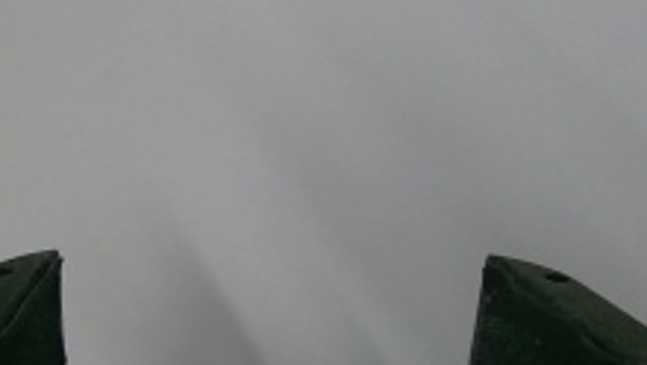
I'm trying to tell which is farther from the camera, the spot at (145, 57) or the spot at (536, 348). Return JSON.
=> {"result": "spot at (145, 57)"}
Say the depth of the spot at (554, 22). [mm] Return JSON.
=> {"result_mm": 175}
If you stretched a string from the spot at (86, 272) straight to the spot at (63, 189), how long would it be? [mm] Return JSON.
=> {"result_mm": 25}
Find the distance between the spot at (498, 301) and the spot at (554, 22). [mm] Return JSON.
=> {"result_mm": 102}
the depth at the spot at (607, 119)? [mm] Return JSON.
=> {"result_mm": 161}
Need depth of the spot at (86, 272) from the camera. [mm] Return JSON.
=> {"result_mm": 148}
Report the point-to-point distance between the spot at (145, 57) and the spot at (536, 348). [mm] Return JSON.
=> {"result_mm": 133}
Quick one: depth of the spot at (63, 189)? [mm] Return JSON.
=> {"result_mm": 159}
